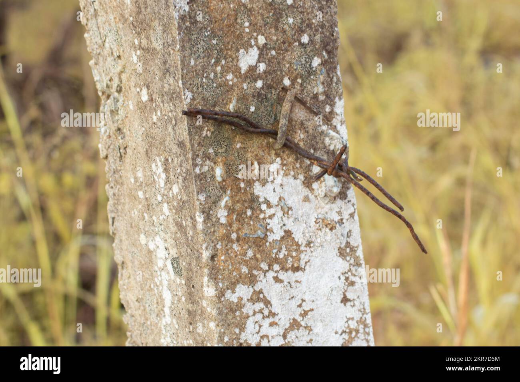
[request] Kindly provide the distance between the rusty barbed wire located at (311,158) and the surface at (228,325). Report lengths in inches. Answer in JSON.
[reply] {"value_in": 4.2}
[request] How far back from the lens is the rusty barbed wire located at (311,158)? Report lengths in inches. Answer in JSON.
[reply] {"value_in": 17.5}
[request] From the camera, how far is the surface at (228,325)? Report lengths in inches. Answer in JSON.
[reply] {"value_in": 17.1}
[request] Give the depth of the surface at (154,156) relative to the camera. Report lengths in inches. Answer in JSON.
[reply] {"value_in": 17.7}
[request] depth from camera for the surface at (230,184)
Report lengths in inches. Answer in JSON.
[reply] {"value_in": 17.0}
[request] What's the depth to the surface at (267,32)? Report lengths in inches. Answer in JSON.
[reply] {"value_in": 17.0}
